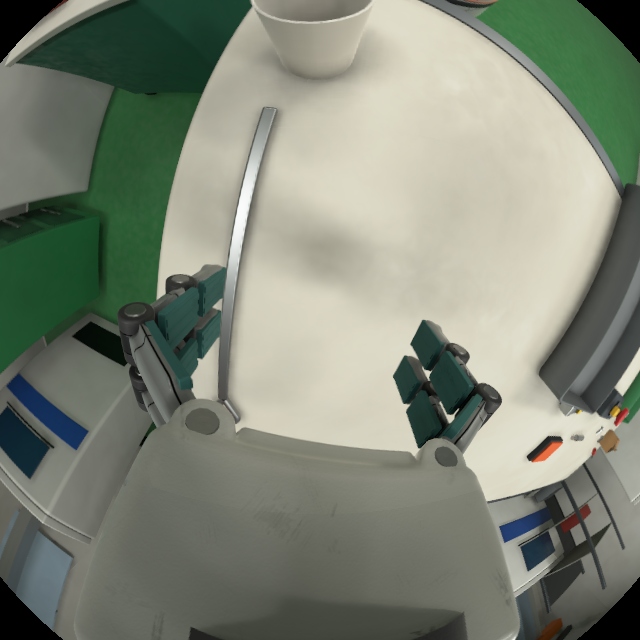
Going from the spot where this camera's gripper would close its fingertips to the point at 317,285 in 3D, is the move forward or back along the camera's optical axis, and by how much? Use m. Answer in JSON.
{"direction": "forward", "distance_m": 0.103}

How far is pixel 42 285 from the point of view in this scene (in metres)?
0.597

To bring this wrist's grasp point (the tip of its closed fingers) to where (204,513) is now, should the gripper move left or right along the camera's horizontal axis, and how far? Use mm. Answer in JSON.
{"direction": "left", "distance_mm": 18}

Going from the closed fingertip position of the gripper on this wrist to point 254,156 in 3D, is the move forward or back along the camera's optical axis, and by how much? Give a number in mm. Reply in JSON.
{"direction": "forward", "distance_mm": 36}

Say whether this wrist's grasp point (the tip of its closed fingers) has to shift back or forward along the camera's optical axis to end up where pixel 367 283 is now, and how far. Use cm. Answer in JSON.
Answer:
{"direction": "forward", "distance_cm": 10.1}

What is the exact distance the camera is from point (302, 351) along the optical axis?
0.291 m

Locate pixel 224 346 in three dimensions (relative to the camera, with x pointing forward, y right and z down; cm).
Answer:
(27.9, -11.4, 3.2)

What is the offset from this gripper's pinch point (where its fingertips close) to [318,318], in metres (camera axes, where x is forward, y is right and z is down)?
(0.121, -0.001, -0.006)

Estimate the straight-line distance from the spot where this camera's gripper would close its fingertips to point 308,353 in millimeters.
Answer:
148

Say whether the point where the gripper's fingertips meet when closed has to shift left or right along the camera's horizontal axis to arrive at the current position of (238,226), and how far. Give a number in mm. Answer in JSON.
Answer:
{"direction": "left", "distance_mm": 77}

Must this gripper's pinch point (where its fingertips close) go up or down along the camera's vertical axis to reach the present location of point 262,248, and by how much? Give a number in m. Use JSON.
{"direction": "up", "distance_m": 0.076}

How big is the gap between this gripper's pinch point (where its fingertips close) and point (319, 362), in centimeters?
15.7

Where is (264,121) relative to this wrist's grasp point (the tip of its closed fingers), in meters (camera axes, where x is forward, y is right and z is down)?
(0.019, -0.049, -0.183)

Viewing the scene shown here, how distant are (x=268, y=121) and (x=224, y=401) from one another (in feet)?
1.126

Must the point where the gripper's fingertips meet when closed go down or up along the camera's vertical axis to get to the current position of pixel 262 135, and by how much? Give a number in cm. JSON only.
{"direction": "up", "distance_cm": 17.0}

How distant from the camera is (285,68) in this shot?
0.477 ft

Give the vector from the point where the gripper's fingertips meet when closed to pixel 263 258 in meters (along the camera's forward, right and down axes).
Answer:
(0.090, -0.056, -0.066)

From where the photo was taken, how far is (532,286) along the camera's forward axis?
0.795 feet
